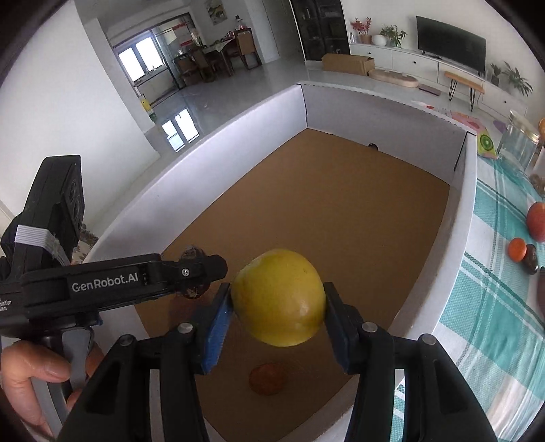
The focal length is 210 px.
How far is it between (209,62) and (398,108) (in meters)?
4.177

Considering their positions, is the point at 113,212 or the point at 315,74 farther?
the point at 315,74

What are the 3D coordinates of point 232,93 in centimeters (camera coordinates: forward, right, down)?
(227.7, -57.6, -185.6)

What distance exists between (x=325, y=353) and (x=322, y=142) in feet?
1.029

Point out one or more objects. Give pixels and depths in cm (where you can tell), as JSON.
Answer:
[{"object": "box", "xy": [238, 122], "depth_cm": 26.0}, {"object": "teal checked tablecloth", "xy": [493, 306]}, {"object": "yellow round fruit", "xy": [278, 298], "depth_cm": 8.4}, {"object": "red apple", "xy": [536, 221]}, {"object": "glass jar", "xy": [517, 143]}, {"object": "dark fruit", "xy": [531, 260]}]

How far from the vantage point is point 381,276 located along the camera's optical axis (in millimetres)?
194

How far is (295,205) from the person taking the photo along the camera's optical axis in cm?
26.9

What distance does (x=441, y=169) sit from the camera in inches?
8.84

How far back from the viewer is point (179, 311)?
22.2cm

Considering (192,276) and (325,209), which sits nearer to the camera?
(192,276)

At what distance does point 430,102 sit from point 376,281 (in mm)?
2189

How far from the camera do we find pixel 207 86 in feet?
9.697

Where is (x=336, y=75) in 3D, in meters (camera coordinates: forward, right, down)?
(1.926, 0.738, -1.927)

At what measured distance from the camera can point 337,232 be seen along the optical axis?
234mm

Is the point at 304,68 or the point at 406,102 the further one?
the point at 304,68

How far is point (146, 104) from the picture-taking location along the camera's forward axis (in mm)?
2542

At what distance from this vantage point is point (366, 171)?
0.274 meters

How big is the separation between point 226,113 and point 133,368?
2.317 meters
